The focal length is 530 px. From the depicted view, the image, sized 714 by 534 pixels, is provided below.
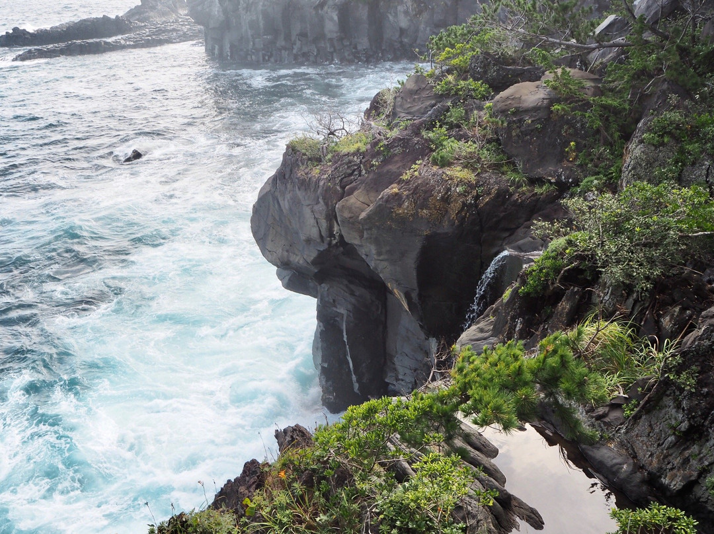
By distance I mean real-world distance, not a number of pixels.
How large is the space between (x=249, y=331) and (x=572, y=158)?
13857 mm

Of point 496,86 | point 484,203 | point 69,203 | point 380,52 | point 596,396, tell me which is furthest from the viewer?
point 380,52

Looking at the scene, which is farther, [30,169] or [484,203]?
[30,169]

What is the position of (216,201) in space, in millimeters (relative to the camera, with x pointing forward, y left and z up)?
(28234, 7455, 3456)

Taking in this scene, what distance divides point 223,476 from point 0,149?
3193 centimetres

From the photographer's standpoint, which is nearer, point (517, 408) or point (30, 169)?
point (517, 408)

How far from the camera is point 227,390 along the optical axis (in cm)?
1850

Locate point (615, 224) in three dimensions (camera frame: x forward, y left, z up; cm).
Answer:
(860, -418, 69)

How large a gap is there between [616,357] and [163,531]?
6.79m

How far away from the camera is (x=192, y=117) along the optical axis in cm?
3931

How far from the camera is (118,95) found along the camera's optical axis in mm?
45250

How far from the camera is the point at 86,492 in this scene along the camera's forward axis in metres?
15.0

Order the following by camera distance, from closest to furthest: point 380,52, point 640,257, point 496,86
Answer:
1. point 640,257
2. point 496,86
3. point 380,52

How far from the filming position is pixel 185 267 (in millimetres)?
24141

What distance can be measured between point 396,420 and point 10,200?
101 feet

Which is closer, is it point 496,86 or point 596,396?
point 596,396

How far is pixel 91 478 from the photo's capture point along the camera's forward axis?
50.3 ft

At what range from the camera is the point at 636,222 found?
821 cm

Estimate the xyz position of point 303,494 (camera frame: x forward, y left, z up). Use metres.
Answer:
(7.55, 0.76, -3.22)

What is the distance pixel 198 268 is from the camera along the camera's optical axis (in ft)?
79.0

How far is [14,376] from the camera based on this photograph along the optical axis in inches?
736

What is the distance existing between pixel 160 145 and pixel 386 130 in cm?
2470

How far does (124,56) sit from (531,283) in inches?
2424
